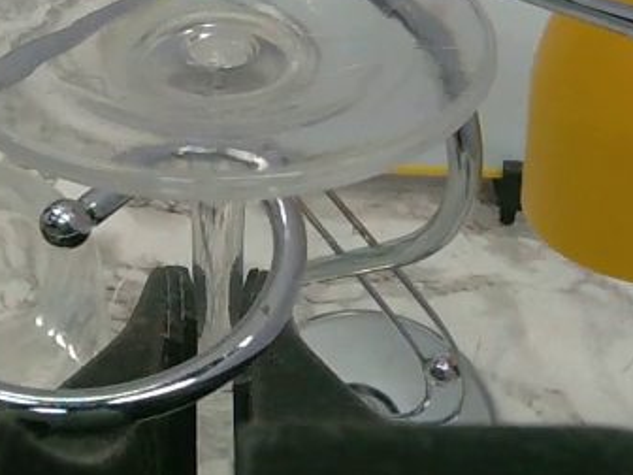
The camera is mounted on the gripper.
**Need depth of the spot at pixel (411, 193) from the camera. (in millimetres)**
approx. 507 mm

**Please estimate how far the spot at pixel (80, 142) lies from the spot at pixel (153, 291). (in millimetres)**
approx. 36 mm

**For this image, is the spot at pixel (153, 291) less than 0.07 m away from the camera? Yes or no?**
no

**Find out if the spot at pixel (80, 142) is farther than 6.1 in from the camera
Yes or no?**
no

